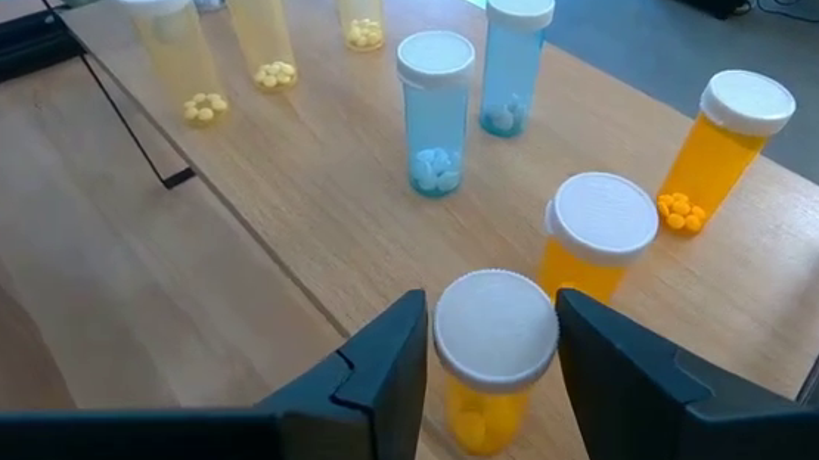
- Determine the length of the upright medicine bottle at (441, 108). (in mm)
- 66 mm
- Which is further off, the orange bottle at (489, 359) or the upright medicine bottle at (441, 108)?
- the upright medicine bottle
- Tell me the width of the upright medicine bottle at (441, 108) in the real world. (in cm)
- 2.2 cm
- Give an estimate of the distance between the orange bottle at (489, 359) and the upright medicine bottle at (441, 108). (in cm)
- 9.9 cm
